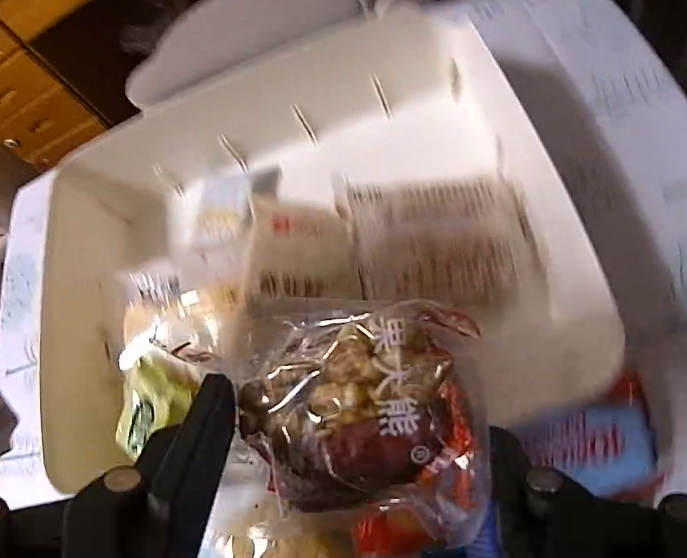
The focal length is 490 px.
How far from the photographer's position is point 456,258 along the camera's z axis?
10.12 inches

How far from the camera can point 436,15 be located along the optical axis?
0.38 m

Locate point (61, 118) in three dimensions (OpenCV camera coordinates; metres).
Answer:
(-0.780, -0.439, 1.146)

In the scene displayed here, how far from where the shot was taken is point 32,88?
1.02 metres

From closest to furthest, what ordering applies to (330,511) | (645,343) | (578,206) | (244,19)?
1. (330,511)
2. (645,343)
3. (578,206)
4. (244,19)

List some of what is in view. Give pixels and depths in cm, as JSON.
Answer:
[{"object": "nut pouch", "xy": [370, 411], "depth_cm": 9.2}, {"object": "white bin", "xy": [562, 219], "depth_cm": 20.7}]

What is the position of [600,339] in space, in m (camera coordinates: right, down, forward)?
(0.109, 0.026, 0.187)

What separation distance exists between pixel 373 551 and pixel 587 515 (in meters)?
0.20

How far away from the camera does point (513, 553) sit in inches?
2.57

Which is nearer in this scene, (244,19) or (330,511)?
(330,511)

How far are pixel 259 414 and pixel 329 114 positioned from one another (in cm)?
29.2

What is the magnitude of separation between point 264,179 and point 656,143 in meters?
0.29

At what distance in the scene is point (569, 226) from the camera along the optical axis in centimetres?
20.1

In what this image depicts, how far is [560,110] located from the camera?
31.7 cm

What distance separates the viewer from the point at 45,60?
0.97 m

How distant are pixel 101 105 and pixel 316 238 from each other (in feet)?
4.00

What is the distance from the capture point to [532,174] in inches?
9.40

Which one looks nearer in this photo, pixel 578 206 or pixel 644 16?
pixel 578 206
